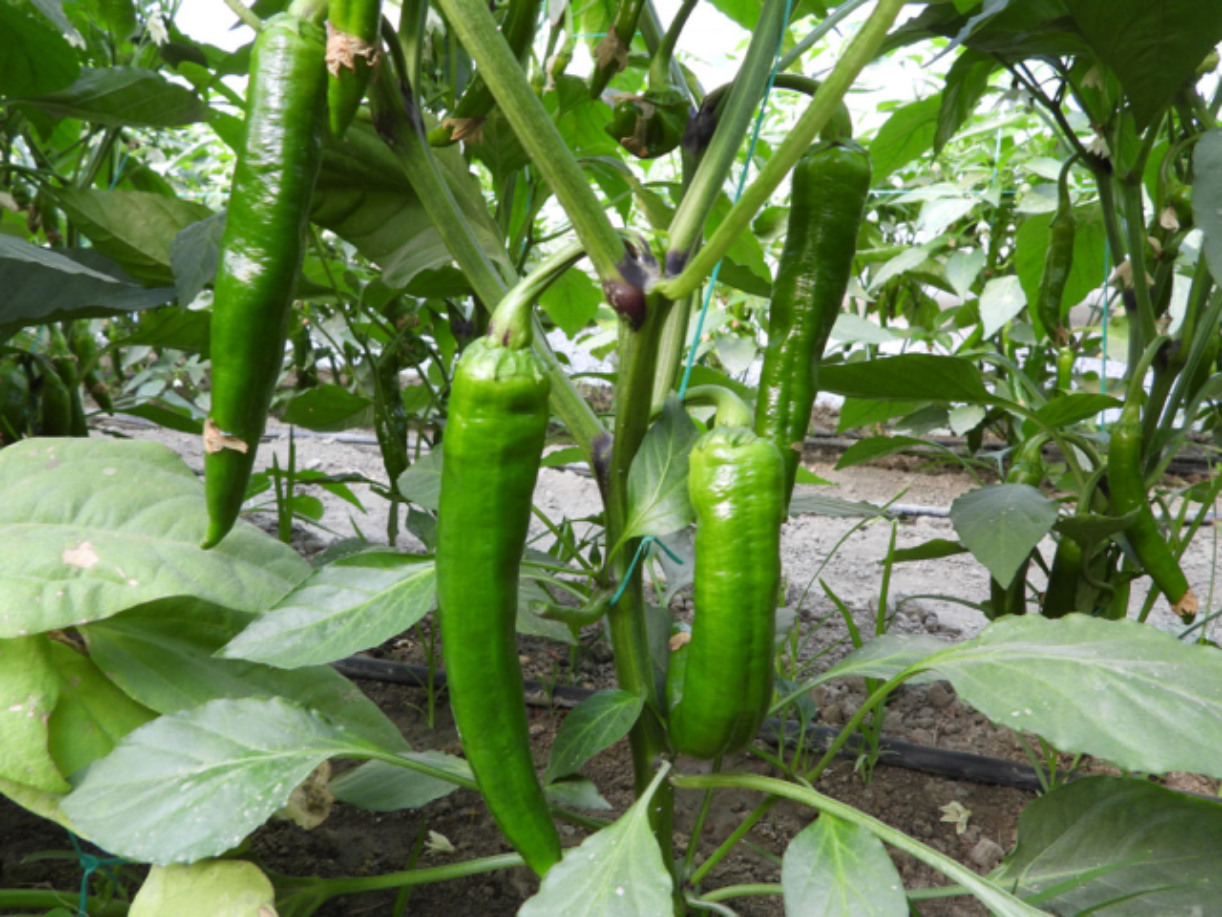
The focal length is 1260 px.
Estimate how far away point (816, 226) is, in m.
0.487
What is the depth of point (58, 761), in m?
0.451
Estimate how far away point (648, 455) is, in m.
0.437
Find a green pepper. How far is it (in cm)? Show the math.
Pixel: (491, 572)
Endpoints: (495, 316), (529, 866)
Size in pixels = sqrt((529 - 495)^2 + (866 - 316)^2) = 551 px
Actual size ≈ 18.0 cm
Depth = focal length * actual size / size in pixels = 1260 * 18.0 / 551 = 41.2 cm
